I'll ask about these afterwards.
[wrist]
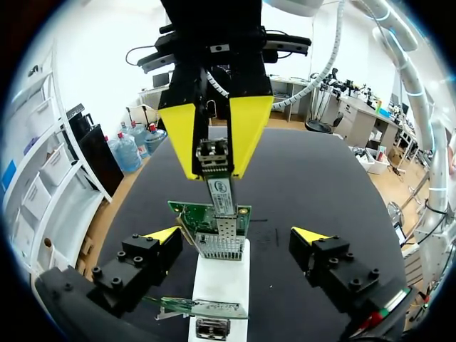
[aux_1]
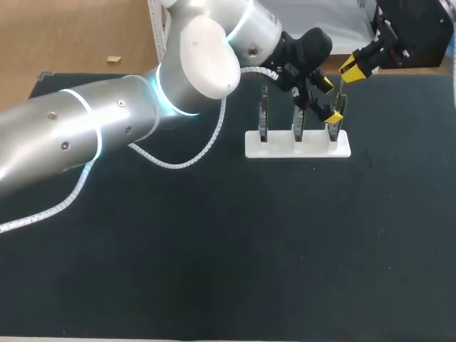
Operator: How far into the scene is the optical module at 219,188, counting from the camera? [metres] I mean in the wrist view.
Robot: It's 0.10m away.
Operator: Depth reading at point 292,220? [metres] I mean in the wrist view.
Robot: It's about 0.26m away.
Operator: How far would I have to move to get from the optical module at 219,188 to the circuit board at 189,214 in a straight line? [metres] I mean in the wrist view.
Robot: My estimate is 0.05m.
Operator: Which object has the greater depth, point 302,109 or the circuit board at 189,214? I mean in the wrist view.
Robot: Point 302,109 sits farther back.
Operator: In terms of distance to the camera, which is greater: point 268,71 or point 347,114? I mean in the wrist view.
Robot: Point 268,71, I'd say.
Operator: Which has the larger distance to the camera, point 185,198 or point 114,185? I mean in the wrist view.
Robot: Point 114,185 lies farther out.
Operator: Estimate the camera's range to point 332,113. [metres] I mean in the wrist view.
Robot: I'd say 1.69m.
